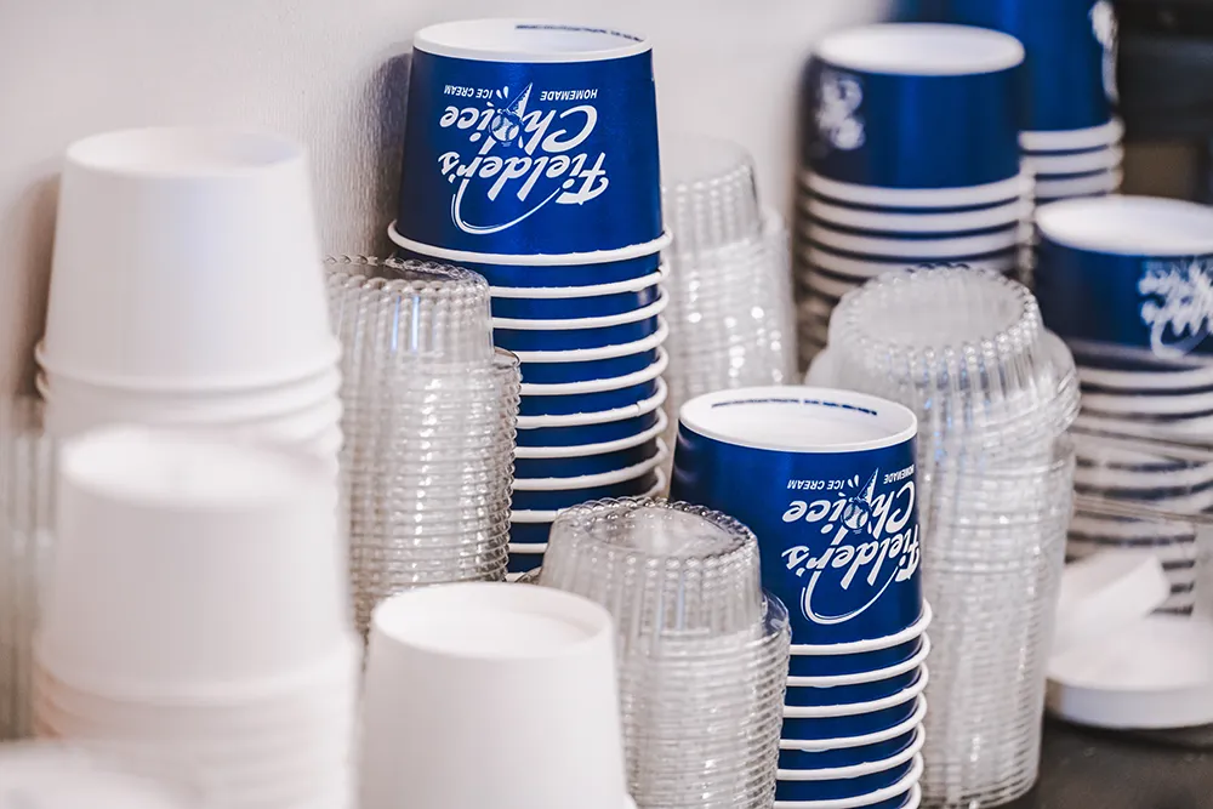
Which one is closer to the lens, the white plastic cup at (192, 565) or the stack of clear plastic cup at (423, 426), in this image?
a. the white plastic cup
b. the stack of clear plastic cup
a.
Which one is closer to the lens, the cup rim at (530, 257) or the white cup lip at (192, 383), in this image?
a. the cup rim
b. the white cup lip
b.
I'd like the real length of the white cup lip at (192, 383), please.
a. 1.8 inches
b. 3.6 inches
b.
